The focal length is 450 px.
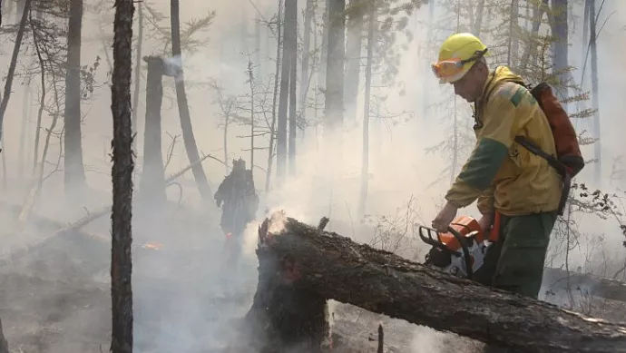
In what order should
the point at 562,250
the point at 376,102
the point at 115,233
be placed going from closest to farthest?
the point at 115,233, the point at 562,250, the point at 376,102

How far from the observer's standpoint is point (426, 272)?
3568mm

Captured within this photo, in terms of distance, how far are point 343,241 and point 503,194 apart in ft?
4.63

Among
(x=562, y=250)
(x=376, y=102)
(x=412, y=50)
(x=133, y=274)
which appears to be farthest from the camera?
(x=412, y=50)

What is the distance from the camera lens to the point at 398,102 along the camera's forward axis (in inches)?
1560

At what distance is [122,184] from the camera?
2977mm

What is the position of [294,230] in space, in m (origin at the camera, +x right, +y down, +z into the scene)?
(-0.18, 0.50, 4.24)

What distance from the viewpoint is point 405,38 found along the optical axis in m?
43.7

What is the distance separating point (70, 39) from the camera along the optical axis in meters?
11.9

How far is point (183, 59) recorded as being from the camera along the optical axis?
27.7 meters

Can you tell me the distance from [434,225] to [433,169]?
72.9ft

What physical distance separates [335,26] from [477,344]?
37.4ft

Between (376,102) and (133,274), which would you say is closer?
(133,274)

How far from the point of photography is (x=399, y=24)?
19.2m

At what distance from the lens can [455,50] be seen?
11.6 ft

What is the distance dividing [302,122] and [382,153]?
10.7 metres

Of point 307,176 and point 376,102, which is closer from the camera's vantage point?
point 307,176

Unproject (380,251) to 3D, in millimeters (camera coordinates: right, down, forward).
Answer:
(591, 659, 3930)

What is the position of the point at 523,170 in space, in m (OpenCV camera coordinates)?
(1.58, -0.05, 3.39)

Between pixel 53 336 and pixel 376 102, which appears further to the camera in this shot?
pixel 376 102

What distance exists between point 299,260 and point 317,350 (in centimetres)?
100

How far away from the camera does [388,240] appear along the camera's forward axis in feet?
34.7

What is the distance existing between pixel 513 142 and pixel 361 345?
257 centimetres
